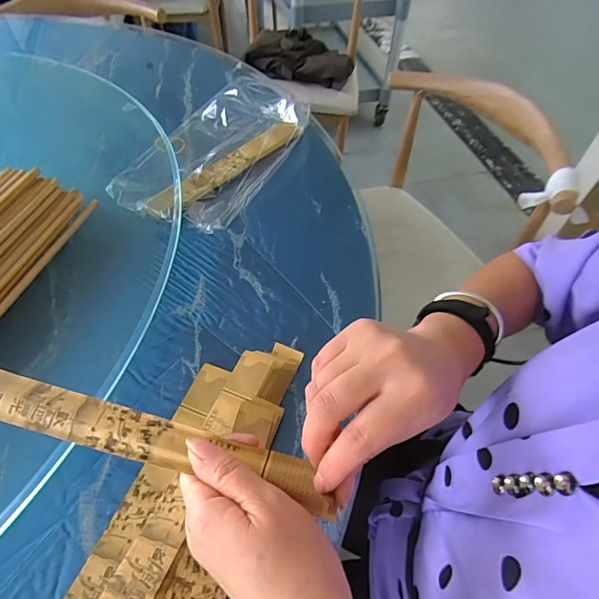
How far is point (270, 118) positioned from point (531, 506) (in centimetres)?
56.8

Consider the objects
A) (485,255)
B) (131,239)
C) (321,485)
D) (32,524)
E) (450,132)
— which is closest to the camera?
(321,485)

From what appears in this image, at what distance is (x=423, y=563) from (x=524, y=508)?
13.7cm

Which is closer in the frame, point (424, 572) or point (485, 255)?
point (424, 572)

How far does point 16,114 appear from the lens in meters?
0.569

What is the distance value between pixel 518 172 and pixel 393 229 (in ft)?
4.088

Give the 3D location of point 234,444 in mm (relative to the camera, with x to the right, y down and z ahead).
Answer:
(-39, 87, 235)

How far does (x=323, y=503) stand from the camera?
21.8 cm

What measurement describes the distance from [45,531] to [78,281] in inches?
9.36

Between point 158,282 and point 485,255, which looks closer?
point 158,282

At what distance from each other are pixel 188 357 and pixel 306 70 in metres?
1.194

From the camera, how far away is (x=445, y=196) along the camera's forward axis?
5.373 ft

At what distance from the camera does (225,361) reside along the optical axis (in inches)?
14.99

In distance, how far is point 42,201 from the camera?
0.429m

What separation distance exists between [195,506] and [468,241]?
1503 millimetres

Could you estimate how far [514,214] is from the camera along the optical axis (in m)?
1.626

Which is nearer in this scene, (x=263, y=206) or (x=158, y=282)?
(x=158, y=282)

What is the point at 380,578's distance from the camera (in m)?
0.399

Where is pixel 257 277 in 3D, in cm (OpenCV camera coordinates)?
(-4.7, -2.5, 44.3)

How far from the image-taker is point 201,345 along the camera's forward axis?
38.9cm

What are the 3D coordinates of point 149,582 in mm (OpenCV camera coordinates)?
(-101, 190, 265)

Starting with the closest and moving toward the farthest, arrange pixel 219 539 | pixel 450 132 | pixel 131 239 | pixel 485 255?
pixel 219 539, pixel 131 239, pixel 485 255, pixel 450 132

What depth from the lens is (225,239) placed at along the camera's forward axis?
0.476 meters
